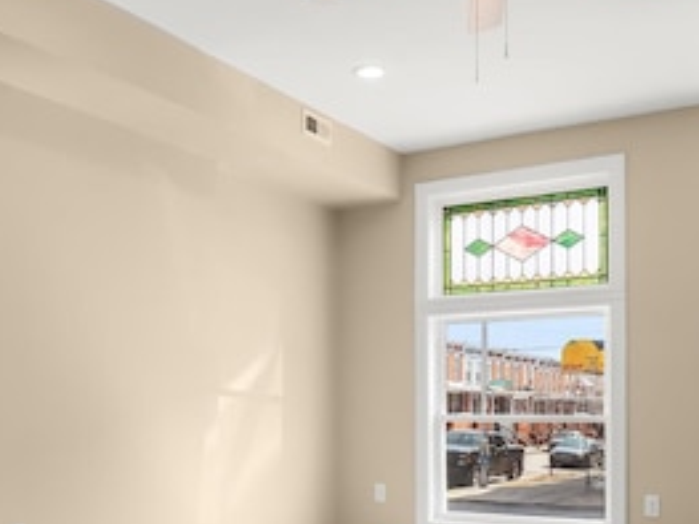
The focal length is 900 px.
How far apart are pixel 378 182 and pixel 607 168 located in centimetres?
148

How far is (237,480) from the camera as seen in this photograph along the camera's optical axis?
5571 mm

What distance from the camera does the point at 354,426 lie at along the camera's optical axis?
21.4 feet

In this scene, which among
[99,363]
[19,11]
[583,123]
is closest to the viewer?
[19,11]

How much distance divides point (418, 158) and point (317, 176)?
953 mm

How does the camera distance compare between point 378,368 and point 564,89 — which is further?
point 378,368

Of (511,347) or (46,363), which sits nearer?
(46,363)

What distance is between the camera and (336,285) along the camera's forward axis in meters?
6.74

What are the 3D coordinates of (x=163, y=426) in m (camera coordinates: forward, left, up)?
(4.82, 1.03, -0.91)

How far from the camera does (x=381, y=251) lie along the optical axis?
21.7ft

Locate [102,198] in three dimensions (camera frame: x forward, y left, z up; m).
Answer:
(4.60, 1.26, 0.31)

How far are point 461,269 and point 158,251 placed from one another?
7.68 ft

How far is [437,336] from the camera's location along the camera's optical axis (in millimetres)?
6420

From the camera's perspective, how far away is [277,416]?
5991 mm

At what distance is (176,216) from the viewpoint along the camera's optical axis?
16.7ft

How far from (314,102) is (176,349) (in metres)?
1.68

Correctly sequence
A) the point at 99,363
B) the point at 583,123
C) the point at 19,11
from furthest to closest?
the point at 583,123 > the point at 99,363 > the point at 19,11

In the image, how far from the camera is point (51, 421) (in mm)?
4171

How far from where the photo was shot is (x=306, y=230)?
6.50 metres

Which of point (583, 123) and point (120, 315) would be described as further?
point (583, 123)

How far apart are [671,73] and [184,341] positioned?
9.83 ft

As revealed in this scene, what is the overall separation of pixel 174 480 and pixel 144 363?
0.68 meters

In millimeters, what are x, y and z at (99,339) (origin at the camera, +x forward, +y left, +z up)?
(4481, 1265, -397)
